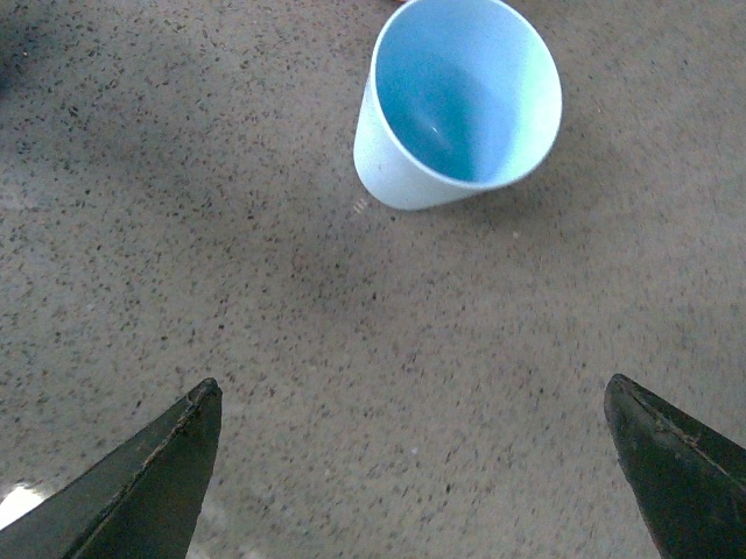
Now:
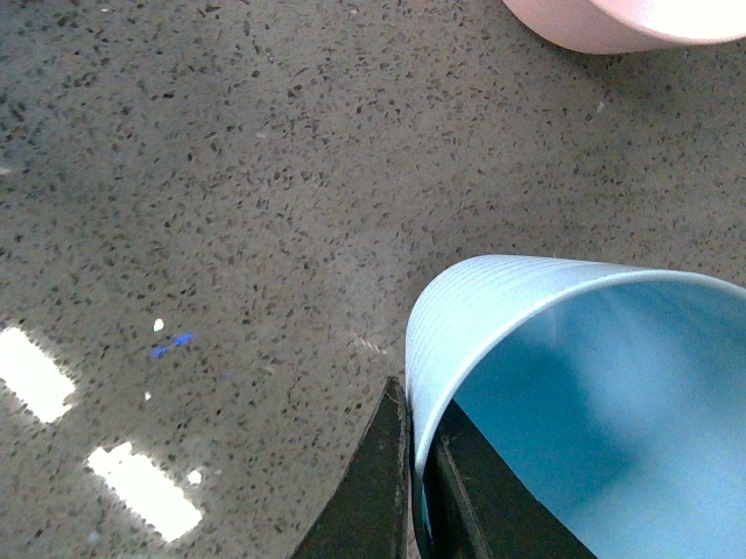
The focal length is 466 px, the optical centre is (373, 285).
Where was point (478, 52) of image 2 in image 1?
[353, 17]
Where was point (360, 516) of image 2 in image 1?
on the gripper
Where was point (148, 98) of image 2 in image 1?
[154, 84]
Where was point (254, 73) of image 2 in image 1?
[216, 57]
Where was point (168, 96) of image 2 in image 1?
[166, 81]
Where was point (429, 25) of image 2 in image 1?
[317, 7]
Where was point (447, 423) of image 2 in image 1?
on the gripper
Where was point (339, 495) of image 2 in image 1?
on the gripper
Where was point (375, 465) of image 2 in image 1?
on the gripper
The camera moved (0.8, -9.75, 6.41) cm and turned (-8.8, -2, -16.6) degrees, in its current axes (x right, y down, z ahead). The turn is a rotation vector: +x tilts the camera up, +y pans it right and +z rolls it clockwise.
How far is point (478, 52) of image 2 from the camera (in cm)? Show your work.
Same point in image 1: (353, 17)
Lens distortion: small
With the camera's turn undone = (353, 17) rotated by (8.8, 2, 16.6) degrees = (465, -79)
Disparity in y = -79 − 52 = -131 px
Pixels from centre = -79 − 285 = -364 px
Depth = (focal length × move down − pixels from centre × move ahead) / disparity = (466 × (-9.75) − (-364) × 6.41) / (-131) = (-4543.5 − (-2333.24)) / (-131) = -2210.26 / (-131) = 16.9 cm
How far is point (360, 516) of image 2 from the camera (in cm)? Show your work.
Same point in image 1: it moves with the camera, so can't triangulate
Depth ≈ 6.2 cm
